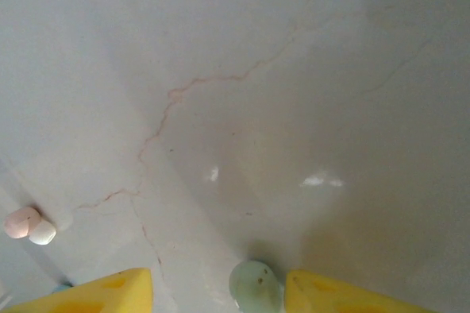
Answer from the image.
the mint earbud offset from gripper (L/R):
0.5 inches right
